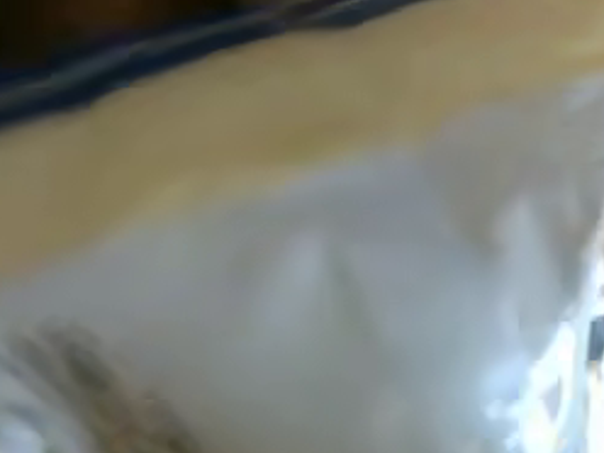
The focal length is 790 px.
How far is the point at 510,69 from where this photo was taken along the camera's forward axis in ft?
0.29

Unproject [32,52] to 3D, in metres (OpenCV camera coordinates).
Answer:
(-0.046, -0.030, 0.153)

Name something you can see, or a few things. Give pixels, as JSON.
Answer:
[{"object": "white packet", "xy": [390, 342]}]

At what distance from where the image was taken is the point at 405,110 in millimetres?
83

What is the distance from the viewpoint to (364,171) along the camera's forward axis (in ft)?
0.26

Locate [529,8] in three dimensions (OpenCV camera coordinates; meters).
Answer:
(0.027, -0.026, 0.093)

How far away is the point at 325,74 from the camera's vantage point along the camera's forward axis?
84 millimetres

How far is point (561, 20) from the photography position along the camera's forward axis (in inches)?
3.65

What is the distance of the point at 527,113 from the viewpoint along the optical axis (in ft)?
0.28

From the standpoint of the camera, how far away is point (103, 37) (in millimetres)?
153

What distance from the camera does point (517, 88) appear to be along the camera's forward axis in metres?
0.09
